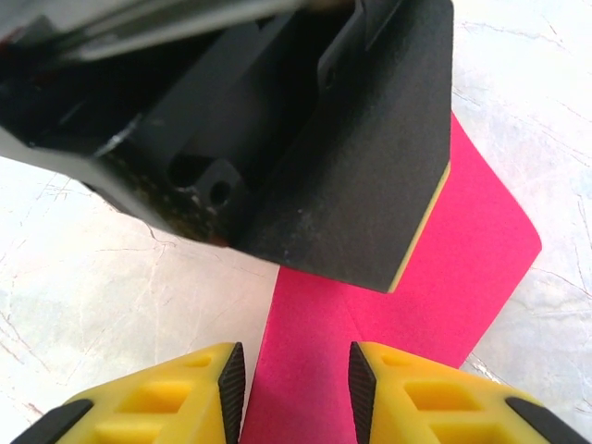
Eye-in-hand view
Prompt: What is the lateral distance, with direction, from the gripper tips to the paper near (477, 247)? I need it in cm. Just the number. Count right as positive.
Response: 7.8

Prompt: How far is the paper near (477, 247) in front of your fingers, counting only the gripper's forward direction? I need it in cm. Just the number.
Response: 6.7

